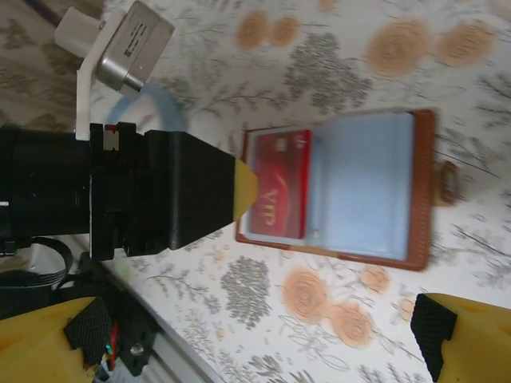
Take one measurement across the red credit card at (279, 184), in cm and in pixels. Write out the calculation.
Actual size ≈ 8.4 cm
Opposite edges: (277, 235), (282, 133)
Apparent size = √((282 − 277)² + (235 − 133)²) = 102 px
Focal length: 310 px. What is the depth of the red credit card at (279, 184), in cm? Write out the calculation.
Distance = focal length × actual size / apparent size = 310 × 8.4 / 102 = 25.5 cm
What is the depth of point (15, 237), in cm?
14.8
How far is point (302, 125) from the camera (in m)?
0.261
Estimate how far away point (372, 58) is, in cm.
22.9
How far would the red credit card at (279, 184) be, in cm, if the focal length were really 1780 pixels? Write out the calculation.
Distance = focal length × actual size / apparent size = 1780 × 8.4 / 102 = 146.6 cm
